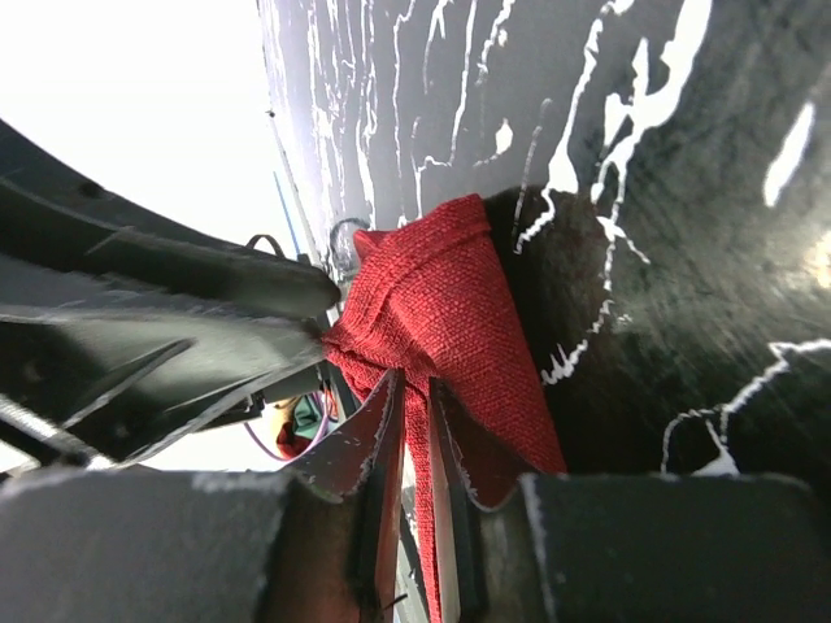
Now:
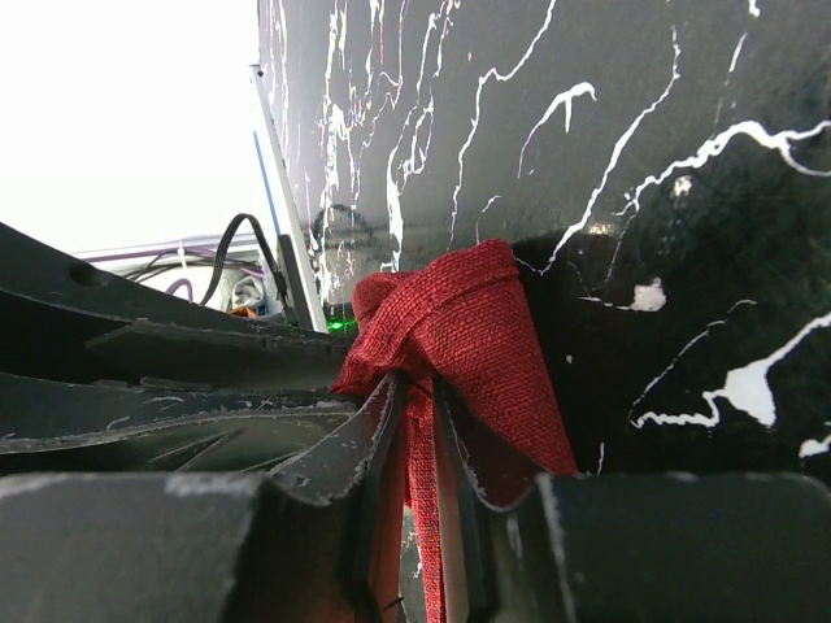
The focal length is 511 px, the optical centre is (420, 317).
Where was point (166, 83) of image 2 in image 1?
[193, 136]
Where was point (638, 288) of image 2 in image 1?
[497, 135]
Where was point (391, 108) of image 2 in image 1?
[352, 88]
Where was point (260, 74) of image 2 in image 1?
[272, 115]
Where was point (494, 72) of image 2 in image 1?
[400, 16]
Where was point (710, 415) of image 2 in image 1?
[549, 209]
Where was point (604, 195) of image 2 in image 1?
[469, 73]
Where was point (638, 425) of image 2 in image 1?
[518, 251]
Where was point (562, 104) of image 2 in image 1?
[438, 19]
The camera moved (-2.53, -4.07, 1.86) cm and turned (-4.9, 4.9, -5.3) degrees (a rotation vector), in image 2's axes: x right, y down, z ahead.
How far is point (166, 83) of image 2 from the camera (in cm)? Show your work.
Same point in image 1: (193, 136)
Lens distortion: small
Without the rotation = (193, 136) rotated by (4.9, -4.9, 5.3) degrees = (150, 52)
Parallax in y = 52 - 83 = -31 px
Pixels from centre = 52 - 317 = -265 px
Depth = (focal length * move down - pixels from centre * move ahead) / parallax = (511 * (-4.07) - (-265) * 1.86) / (-31) = (-2079.77 - (-492.9)) / (-31) = -1586.87 / (-31) = 51.2 cm
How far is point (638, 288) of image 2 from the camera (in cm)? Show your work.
Same point in image 1: (497, 135)
Lens distortion: small
Without the rotation = (497, 135) rotated by (4.9, -4.9, 5.3) degrees = (474, 93)
Parallax in y = 93 - 288 = -195 px
Pixels from centre = 93 - 317 = -224 px
Depth = (focal length * move down - pixels from centre * move ahead) / parallax = (511 * (-4.07) - (-224) * 1.86) / (-195) = (-2079.77 - (-416.64)) / (-195) = -1663.13 / (-195) = 8.5 cm
